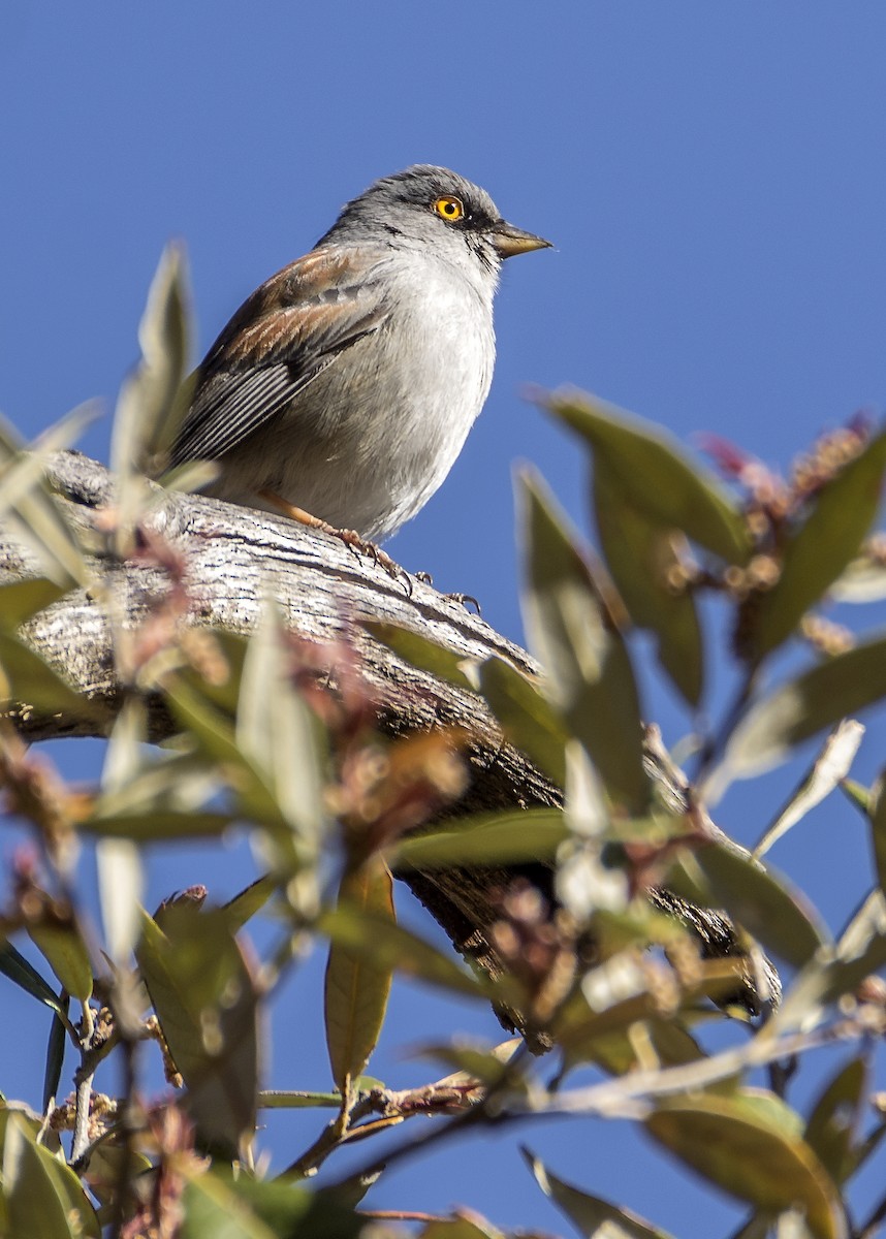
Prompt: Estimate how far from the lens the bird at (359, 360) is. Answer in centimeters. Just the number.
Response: 39.2

